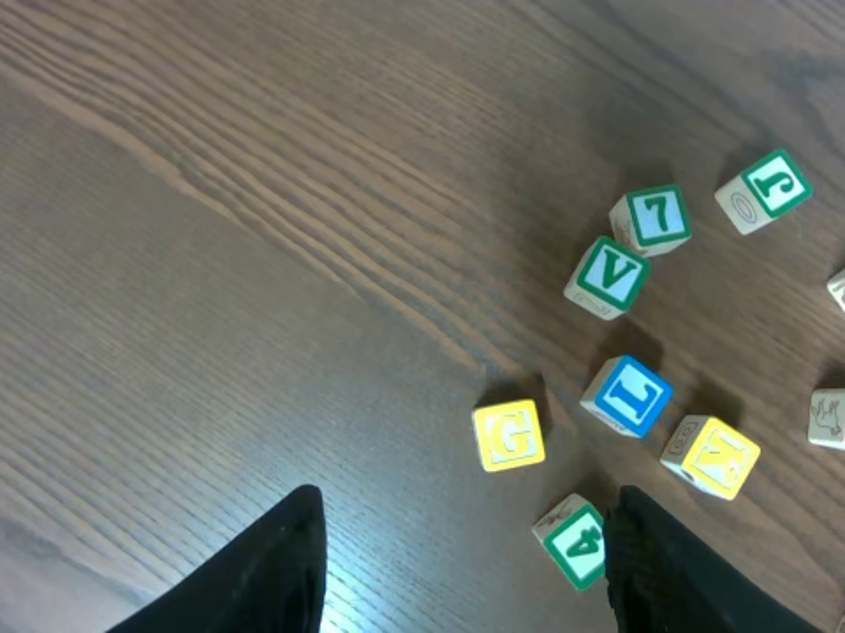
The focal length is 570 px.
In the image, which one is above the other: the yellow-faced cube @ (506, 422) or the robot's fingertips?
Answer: In the image, the yellow-faced cube @ (506, 422) is above the robot's fingertips.
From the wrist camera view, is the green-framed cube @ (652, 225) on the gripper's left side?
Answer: no
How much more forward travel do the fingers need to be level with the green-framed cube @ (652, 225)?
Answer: 214 millimetres or so.
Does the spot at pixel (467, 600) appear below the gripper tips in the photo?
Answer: Yes.
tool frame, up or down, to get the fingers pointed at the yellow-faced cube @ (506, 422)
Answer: In the gripper's frame, the vertical direction toward the yellow-faced cube @ (506, 422) is down.
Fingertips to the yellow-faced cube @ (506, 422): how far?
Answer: The fingertips are 183 millimetres from the yellow-faced cube @ (506, 422).
